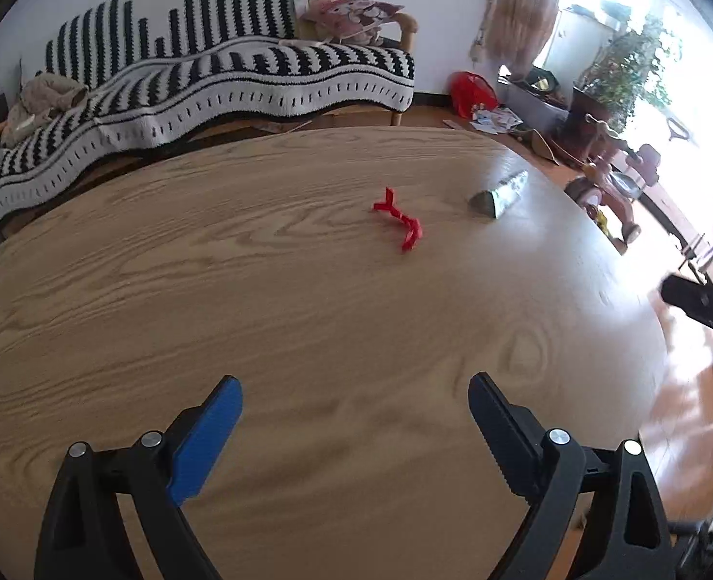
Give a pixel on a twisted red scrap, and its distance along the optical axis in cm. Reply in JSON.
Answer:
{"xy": [398, 219], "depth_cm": 28.4}

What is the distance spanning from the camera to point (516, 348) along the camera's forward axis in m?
0.214

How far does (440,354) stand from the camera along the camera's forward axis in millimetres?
206

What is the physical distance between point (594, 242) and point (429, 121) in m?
1.626

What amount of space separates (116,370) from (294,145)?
333 millimetres

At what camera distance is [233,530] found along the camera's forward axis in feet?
0.392

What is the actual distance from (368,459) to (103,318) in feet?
0.780

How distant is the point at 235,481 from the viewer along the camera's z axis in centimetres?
13.9

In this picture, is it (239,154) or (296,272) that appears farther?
(239,154)

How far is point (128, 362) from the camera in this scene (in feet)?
0.554

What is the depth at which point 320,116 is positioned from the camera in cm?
88.5

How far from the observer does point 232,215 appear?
0.268 meters

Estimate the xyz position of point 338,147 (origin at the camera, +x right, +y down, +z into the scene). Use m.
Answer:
(-0.024, -0.190, 0.365)

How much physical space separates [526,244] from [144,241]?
40.4 centimetres

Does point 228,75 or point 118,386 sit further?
point 228,75

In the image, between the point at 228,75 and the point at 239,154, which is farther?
the point at 228,75

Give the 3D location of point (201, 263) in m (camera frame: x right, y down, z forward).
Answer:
(-0.132, -0.023, 0.230)

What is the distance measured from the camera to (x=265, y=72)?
657mm
